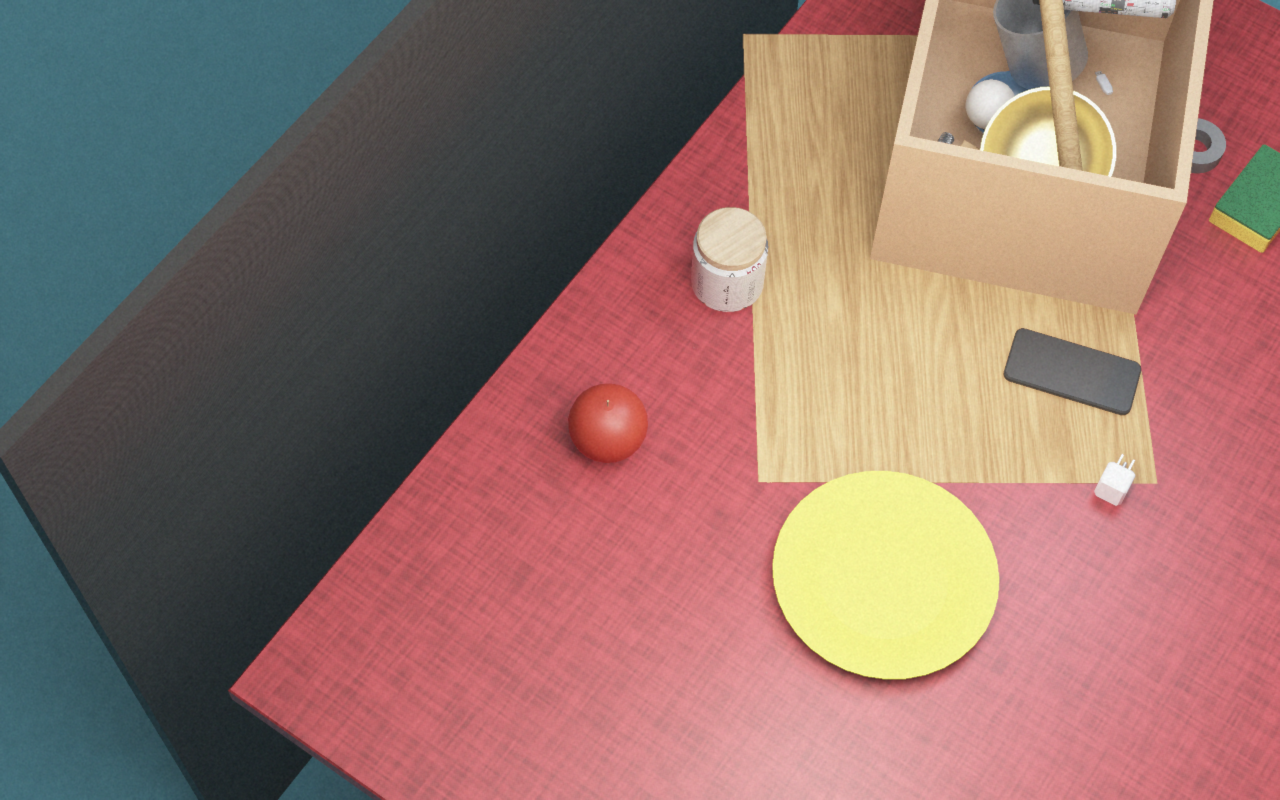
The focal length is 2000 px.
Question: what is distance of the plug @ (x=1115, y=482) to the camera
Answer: Approximately 2.08 metres

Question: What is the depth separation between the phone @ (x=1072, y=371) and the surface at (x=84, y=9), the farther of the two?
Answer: Approximately 1.39 metres

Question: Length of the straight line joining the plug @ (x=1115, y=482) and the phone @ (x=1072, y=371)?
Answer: Approximately 0.15 metres

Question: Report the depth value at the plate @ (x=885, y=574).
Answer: Approximately 2.06 metres

